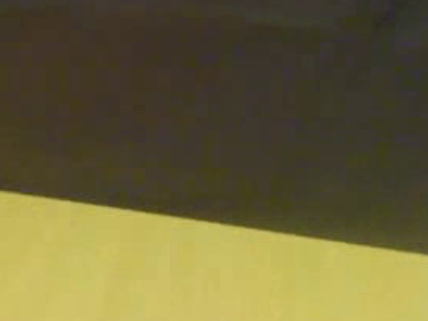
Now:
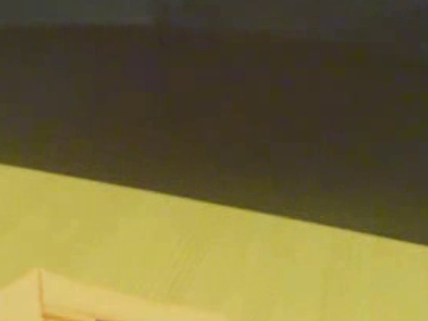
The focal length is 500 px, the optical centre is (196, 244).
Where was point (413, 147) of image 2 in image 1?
[210, 121]
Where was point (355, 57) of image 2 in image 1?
[143, 27]
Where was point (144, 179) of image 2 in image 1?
out of view
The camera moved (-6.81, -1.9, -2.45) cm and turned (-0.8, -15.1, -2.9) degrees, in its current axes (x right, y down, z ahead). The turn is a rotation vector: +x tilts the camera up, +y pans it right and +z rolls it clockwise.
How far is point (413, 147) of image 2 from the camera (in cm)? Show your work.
Match in image 1: (210, 121)
Lens distortion: too large to triangulate
Depth ≈ 38.9 cm
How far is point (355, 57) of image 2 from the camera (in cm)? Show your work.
Match in image 1: (143, 27)
Lens distortion: too large to triangulate
Depth ≈ 36.4 cm
